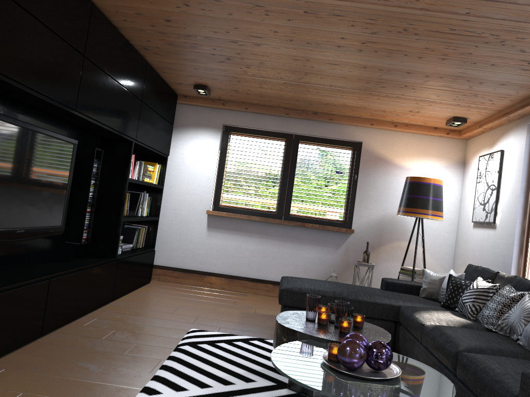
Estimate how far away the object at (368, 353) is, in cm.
230.0
